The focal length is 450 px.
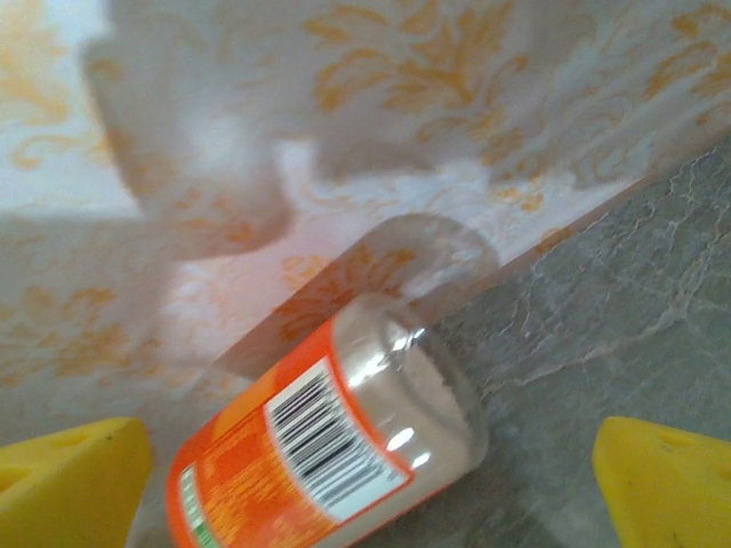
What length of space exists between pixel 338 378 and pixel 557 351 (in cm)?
7.7

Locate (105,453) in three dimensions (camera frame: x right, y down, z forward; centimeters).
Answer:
(-4.8, 3.3, 8.0)

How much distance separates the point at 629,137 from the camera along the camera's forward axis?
0.139 metres

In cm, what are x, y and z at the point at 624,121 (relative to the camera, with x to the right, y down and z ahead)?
(7.7, -4.5, 13.4)

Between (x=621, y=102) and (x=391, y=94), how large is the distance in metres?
0.071

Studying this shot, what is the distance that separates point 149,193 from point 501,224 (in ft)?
0.360

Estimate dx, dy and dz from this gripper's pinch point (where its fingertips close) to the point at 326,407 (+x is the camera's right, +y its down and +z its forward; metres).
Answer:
(-0.011, -0.001, 0.017)

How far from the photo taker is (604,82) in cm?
12.2

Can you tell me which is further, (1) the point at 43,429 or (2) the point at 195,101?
(1) the point at 43,429

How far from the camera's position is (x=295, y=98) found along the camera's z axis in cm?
10.4

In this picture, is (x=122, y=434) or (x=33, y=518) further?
(x=122, y=434)

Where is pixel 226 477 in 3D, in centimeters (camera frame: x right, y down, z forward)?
(-4.0, 5.7, 12.2)

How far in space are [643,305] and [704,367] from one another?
0.91 inches

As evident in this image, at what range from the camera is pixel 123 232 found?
0.388ft

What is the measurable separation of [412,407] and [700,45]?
0.125m

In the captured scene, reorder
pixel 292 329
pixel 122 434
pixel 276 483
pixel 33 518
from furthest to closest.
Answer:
pixel 292 329 > pixel 276 483 > pixel 122 434 > pixel 33 518

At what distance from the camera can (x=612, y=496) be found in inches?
3.47

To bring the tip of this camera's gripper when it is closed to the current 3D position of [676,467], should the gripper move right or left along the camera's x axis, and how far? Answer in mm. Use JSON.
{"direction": "right", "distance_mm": 48}

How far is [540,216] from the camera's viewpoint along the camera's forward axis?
0.156 metres

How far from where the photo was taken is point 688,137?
5.72 inches

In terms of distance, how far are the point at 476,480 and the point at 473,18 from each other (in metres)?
0.131

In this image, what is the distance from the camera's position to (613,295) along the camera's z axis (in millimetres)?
142

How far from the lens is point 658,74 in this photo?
0.125 m

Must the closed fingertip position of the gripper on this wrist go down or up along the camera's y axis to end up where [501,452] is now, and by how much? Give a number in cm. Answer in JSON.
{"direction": "down", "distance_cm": 2.3}

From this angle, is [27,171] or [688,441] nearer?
[688,441]

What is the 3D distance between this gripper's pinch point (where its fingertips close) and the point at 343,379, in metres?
0.020

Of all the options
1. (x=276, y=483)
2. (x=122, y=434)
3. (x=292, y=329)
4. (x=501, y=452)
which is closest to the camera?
(x=122, y=434)
